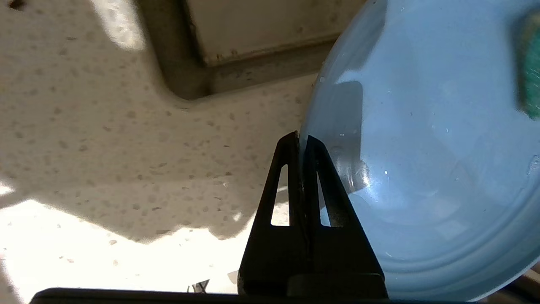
**Is the spot at pixel 473,185 nearer the camera than the spot at pixel 355,106 is?
(a) Yes
(b) No**
b

**How much distance separates the camera from the spot at pixel 172,55?
(a) 12.9 centimeters
(b) 1.4 centimeters
(c) 6.2 centimeters
(d) 3.0 centimeters**
a

**How far from the camera would you say the spot at pixel 263,124 is?
(a) 14.7 centimeters
(b) 21.6 centimeters
(c) 31.8 centimeters**
a

**At what distance from the camera does the spot at pixel 250,215 appear?
(a) 15.9 centimeters
(b) 22.9 centimeters**
a

**hey which is further back, the spot at pixel 245,132 or the spot at pixel 347,76
(a) the spot at pixel 245,132
(b) the spot at pixel 347,76**
a

**Length of the straight line joining the spot at pixel 473,185 and the spot at pixel 172,55?
(a) 19.2 centimeters
(b) 9.2 centimeters
(c) 4.4 centimeters**
a

